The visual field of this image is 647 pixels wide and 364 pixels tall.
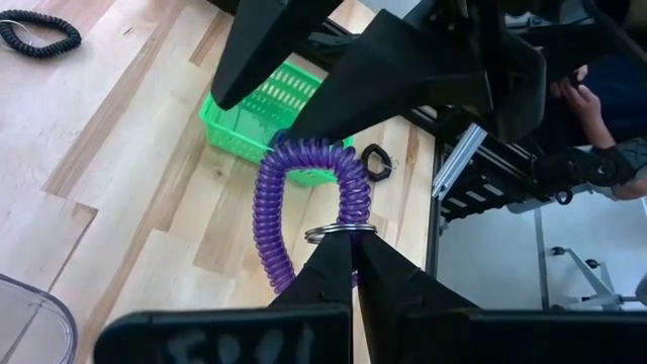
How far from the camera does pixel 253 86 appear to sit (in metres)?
0.10

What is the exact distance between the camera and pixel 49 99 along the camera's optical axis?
283mm

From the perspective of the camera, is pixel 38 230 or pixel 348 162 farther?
pixel 38 230

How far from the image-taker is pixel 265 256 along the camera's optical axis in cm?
10.8

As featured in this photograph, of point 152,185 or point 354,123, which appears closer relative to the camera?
point 354,123

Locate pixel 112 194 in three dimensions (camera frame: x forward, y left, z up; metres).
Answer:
(0.284, 0.187, -0.008)

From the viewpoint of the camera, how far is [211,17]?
1.290 feet

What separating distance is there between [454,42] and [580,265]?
2640 mm

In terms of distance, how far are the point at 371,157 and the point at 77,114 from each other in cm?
32.3

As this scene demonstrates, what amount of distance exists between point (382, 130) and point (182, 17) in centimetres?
29.0

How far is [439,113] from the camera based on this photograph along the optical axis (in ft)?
1.69

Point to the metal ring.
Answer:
(321,232)

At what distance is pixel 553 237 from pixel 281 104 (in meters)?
2.41

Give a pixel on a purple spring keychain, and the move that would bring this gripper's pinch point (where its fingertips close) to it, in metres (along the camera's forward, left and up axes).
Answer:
[302,192], offset (0.268, 0.037, 0.011)

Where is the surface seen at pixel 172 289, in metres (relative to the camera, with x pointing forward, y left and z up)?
(0.283, 0.134, -0.091)

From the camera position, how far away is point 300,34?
0.09 m

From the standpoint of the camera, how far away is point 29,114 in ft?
0.90

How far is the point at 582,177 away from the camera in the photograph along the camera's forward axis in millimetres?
518

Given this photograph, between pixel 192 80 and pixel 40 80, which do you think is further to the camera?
pixel 192 80
